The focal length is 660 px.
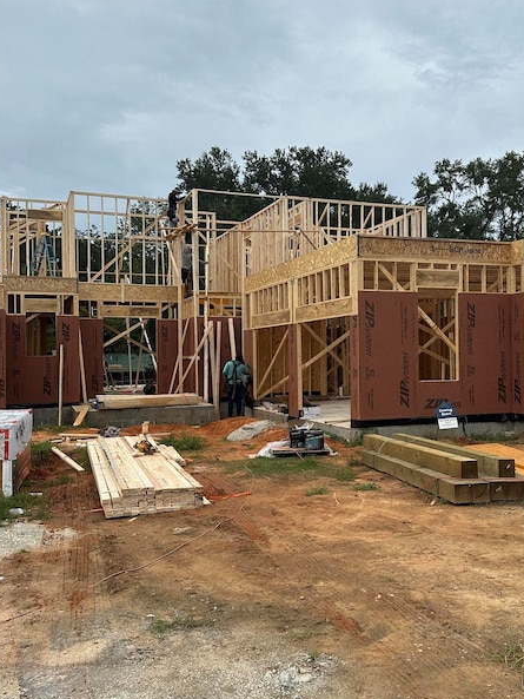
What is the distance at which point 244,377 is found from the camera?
18.8 meters

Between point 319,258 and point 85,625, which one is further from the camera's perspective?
point 319,258

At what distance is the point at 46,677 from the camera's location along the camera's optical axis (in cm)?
418

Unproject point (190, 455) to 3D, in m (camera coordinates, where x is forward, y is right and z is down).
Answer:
(13.45, -1.44, 2.14)

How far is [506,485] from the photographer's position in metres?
8.62

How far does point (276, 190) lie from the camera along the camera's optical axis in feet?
162

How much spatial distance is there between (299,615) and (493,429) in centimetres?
1084

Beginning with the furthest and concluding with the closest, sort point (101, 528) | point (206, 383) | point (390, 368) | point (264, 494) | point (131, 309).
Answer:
point (131, 309)
point (206, 383)
point (390, 368)
point (264, 494)
point (101, 528)

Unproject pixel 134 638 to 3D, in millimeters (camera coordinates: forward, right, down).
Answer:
(4718, -890, 2032)

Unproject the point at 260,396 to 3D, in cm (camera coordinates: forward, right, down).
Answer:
(1975, -2, 141)

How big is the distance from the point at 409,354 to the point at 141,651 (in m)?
10.5

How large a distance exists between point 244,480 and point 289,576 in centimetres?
475

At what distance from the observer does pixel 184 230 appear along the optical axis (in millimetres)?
19626

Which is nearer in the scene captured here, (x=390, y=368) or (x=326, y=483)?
(x=326, y=483)

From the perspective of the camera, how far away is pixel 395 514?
8193 mm

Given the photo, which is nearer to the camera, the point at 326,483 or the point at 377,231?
the point at 326,483

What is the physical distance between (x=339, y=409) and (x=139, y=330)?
21.2m

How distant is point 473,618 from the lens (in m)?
4.81

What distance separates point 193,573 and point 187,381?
52.3 ft

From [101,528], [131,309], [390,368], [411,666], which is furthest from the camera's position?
[131,309]

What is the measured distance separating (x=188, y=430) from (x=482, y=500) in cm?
984

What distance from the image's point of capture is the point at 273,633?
4.69 meters

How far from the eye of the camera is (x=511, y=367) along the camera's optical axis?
48.6ft
